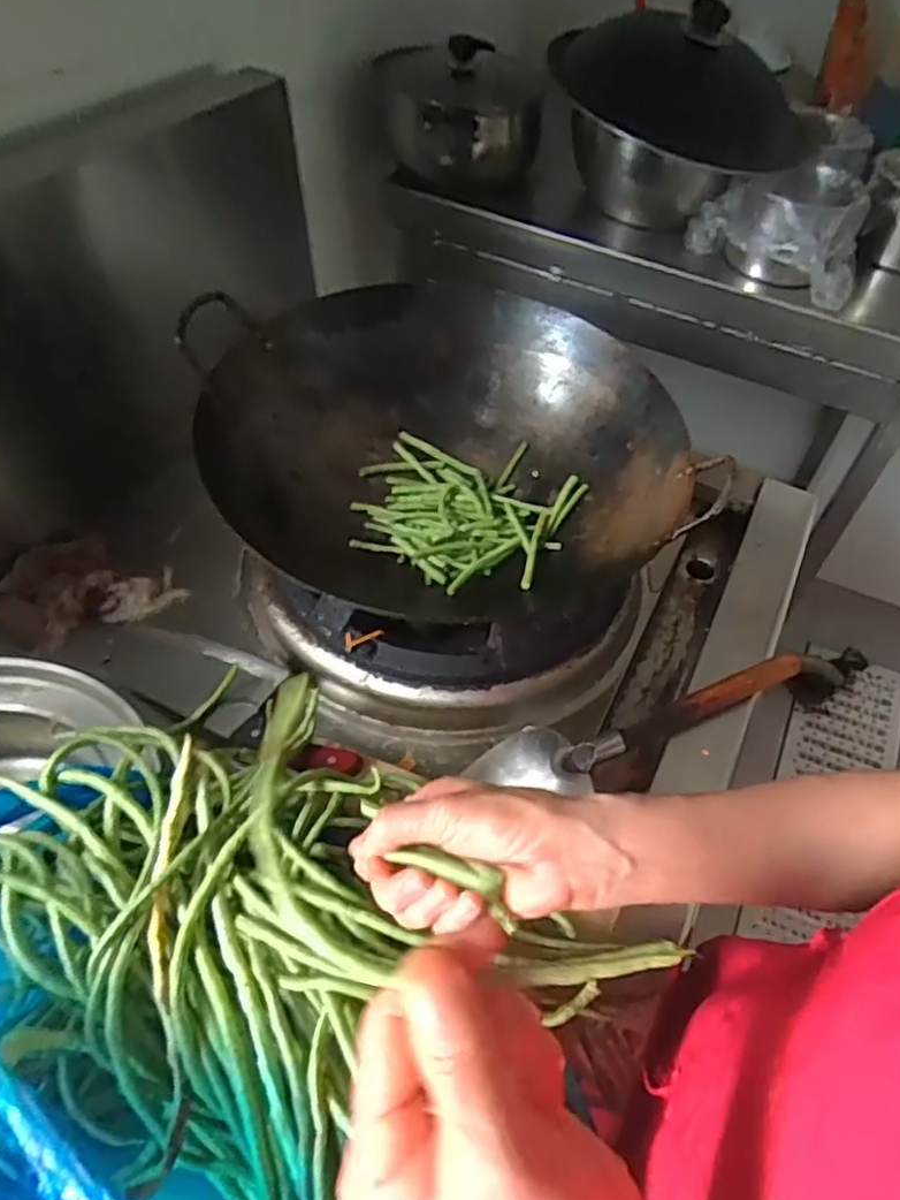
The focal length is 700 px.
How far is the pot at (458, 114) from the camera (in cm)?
96.0
